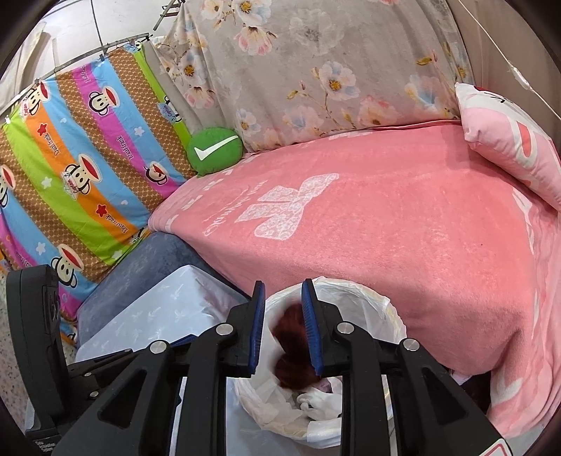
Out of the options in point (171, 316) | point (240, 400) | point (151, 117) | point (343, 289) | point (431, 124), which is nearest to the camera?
point (240, 400)

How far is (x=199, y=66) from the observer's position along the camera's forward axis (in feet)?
2.780

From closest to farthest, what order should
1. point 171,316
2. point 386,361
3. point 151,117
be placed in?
point 386,361
point 171,316
point 151,117

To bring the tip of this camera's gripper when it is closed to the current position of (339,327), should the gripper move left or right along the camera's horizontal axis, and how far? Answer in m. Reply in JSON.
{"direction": "right", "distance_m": 0.022}

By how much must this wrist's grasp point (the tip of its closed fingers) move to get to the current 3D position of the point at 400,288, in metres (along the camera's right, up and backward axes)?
(0.165, -0.037, -0.136)

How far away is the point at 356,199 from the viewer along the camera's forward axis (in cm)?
44.3

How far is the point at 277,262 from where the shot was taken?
42.3cm

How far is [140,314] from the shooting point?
19.58 inches

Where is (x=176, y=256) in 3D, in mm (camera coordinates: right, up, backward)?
(-442, -83, -834)

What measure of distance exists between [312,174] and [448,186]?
1.270 ft

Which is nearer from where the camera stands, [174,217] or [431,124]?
[431,124]

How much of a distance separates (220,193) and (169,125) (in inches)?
26.88

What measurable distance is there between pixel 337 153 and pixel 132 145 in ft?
3.424

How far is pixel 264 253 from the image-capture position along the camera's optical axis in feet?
1.465

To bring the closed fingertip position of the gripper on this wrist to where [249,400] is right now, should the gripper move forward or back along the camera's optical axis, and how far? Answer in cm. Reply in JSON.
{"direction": "forward", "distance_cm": 9.4}

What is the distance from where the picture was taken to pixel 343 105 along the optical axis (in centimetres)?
73.2

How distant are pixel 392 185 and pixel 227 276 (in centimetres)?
56.8

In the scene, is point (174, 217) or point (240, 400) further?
point (174, 217)

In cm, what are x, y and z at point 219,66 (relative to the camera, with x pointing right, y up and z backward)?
(-31.8, 86.3, -82.2)

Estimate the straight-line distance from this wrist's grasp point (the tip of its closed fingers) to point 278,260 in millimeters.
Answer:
290

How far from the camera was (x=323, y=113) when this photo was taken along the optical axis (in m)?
0.815

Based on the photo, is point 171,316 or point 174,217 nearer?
point 171,316

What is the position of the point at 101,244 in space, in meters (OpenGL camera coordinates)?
(-0.930, -0.043, -0.834)

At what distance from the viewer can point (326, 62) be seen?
0.613 metres

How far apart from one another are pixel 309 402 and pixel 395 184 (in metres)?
0.474

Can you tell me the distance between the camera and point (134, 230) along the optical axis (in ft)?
3.294

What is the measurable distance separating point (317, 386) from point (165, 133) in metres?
1.371
